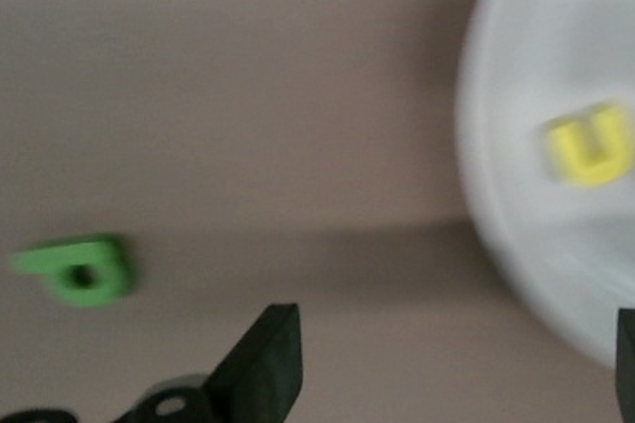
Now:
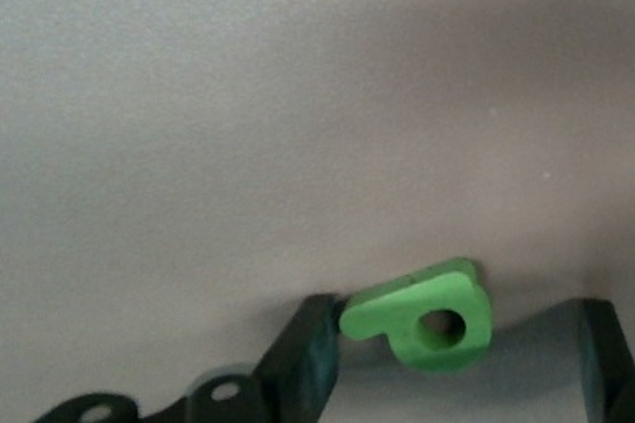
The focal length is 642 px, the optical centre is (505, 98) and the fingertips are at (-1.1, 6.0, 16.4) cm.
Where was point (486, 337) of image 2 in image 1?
[110, 290]
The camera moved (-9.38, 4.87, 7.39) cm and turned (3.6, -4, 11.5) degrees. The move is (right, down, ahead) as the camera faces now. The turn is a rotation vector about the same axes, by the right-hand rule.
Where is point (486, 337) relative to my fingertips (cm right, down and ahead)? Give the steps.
Same point in image 1: (110, 290)
Lens distortion: small
Without the rotation = (110, 290) rotated by (-3.6, 4, -11.5) degrees = (209, 397)
Parallax in x = 209 - 486 = -277 px
Pixels from centre = 209 - 505 = -296 px
Depth = (focal length · move right - pixels from centre · move ahead) / parallax = (642 · (-9.38) - (-296) · 7.39) / (-277) = (-6021.96 - (-2187.44)) / (-277) = -3834.52 / (-277) = 13.8 cm
Right of the camera = (x - centre x) · depth / focal length = (486 - 505) · 13.8 / 642 = -0.4 cm
Down from the camera = (y - centre y) · depth / focal length = (337 - 98) · 13.8 / 642 = 5.1 cm
Offset = (right, down, depth) - fingertips = (-0.4, 5.1, 13.8) - (-1.1, 6.0, 16.4) = (0.7, -0.9, -2.6) cm
If I closed now, would that point be between the fingertips? maybe
